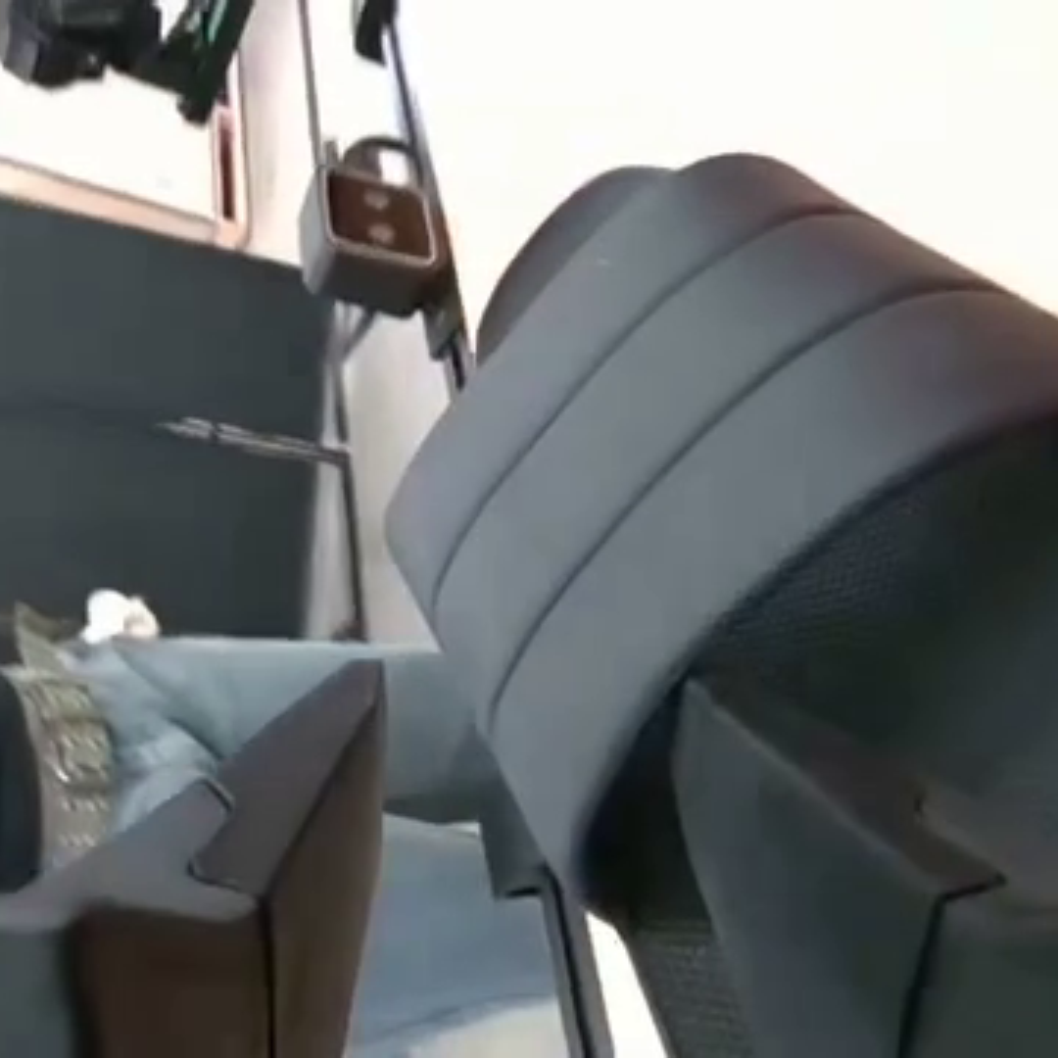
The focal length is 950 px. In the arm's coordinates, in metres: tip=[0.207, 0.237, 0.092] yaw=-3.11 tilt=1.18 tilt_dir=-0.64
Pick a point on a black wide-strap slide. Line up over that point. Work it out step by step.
Black wide-strap slide: pixel (894, 606)
Where the gripper would land: (585, 698)
Offset right in the image ≈ 0.013 m
Offset up in the image ≈ 0.013 m
Image right, in the arm's axes = (cos(yaw), sin(yaw)) = (cos(-3.11), sin(-3.11)) = (-1.000, -0.032)
Image up, in the arm's axes = (-sin(yaw), cos(yaw)) = (0.032, -1.000)
Move = offset right × image right + offset up × image up = 0.013 × (-1.000, -0.032) + 0.013 × (0.032, -1.000) = (-0.013, -0.013) m
Target = tip + move = (0.207, 0.237) + (-0.013, -0.013) = (0.194, 0.224) m
Distance to move = √((-0.013)² + (-0.013)²) = 0.018 m
Lined up already (within 0.02 m)? 0.018 < 0.02, so yes
